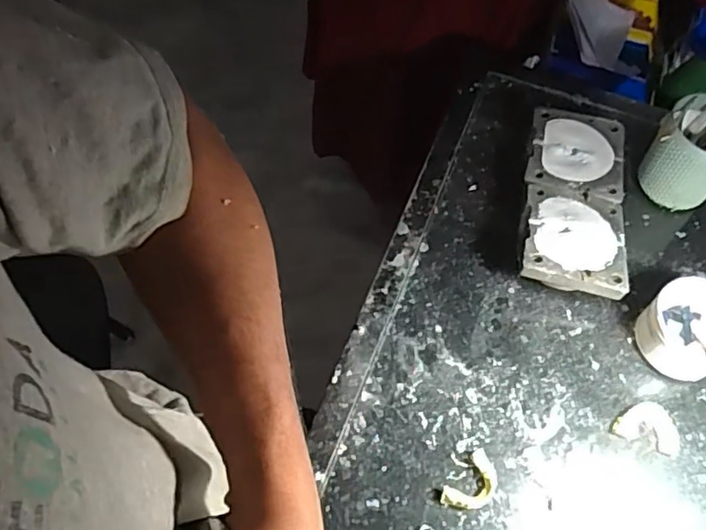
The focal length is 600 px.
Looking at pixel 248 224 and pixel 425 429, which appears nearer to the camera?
pixel 248 224

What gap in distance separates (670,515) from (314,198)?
1.19 m

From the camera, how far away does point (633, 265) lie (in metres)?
0.68

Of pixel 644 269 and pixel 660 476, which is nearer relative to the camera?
pixel 660 476

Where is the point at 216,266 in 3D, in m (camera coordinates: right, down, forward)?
(-0.076, 0.001, 0.338)

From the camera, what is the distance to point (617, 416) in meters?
0.59

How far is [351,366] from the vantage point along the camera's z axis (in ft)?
2.03

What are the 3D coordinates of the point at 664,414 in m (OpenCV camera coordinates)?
(0.316, 0.152, 0.589)

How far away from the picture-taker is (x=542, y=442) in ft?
1.89

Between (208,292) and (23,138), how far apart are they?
0.13 m

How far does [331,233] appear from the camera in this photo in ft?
5.19

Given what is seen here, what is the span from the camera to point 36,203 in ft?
0.83

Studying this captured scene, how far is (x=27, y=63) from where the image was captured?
0.779 feet

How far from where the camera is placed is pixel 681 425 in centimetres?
58.5

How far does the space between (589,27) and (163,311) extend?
808 mm

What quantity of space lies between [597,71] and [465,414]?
1.814ft

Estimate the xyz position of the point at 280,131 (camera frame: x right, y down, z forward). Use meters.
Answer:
(-0.189, -0.349, 1.581)

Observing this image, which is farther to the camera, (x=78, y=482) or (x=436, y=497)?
(x=436, y=497)

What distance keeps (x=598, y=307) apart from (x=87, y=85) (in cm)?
56.1

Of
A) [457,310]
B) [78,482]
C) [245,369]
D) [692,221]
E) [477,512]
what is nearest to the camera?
[78,482]

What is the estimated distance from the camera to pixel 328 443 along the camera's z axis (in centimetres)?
57.8

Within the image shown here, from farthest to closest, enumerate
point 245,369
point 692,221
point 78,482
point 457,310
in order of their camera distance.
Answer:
point 692,221, point 457,310, point 245,369, point 78,482

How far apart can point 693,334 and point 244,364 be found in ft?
1.71
